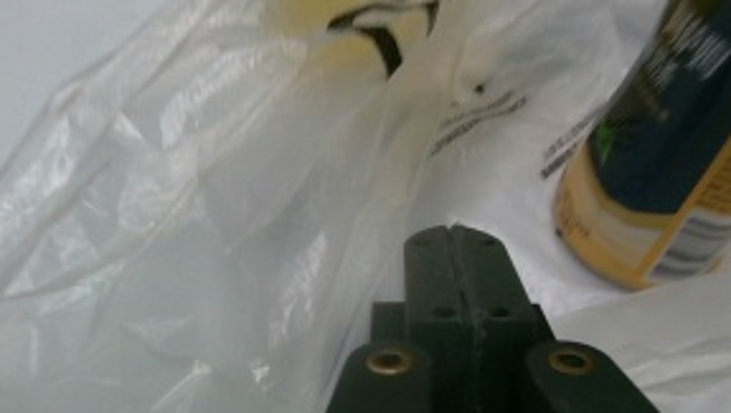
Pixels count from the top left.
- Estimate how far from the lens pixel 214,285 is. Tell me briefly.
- Depth: 0.167 meters.
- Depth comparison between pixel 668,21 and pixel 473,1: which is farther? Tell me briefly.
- My answer is pixel 473,1.
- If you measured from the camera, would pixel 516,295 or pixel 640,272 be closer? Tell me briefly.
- Pixel 516,295 is closest.
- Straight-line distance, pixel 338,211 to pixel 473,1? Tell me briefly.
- That's roughly 0.142 meters.
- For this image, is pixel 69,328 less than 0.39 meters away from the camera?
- Yes
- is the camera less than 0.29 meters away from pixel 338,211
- Yes
